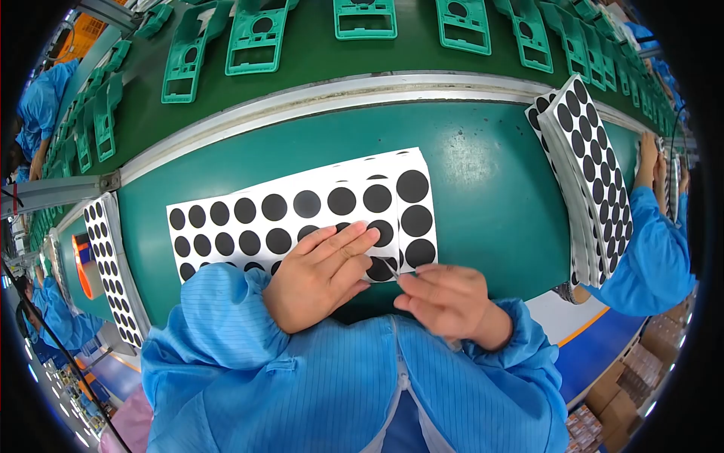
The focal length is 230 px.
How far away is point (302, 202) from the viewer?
0.244 m

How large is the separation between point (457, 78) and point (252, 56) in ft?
0.906

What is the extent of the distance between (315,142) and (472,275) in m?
0.213

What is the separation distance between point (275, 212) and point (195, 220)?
0.385 ft

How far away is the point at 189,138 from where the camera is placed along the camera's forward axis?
9.82 inches

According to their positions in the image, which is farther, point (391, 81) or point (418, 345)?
point (391, 81)

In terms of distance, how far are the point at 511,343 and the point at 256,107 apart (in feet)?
1.391

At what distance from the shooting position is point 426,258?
0.251 metres

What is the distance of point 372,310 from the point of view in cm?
24.4

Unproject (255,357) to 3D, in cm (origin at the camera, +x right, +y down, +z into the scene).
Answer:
(-9.1, 12.7, 17.9)

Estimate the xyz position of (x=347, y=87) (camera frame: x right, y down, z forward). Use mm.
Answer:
(-5, -159, 239)

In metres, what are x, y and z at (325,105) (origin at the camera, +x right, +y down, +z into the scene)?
(-0.031, -0.135, 0.241)

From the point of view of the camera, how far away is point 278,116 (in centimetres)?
24.3

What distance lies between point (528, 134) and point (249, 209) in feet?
1.262

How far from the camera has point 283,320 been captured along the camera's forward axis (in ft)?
0.665

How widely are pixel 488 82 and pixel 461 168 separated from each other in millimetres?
139

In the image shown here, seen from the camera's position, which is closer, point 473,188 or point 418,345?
point 418,345

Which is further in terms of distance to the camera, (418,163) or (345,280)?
(418,163)

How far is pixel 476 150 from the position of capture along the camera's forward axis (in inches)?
9.60

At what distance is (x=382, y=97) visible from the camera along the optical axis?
0.783 ft

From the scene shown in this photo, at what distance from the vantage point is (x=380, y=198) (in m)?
0.241
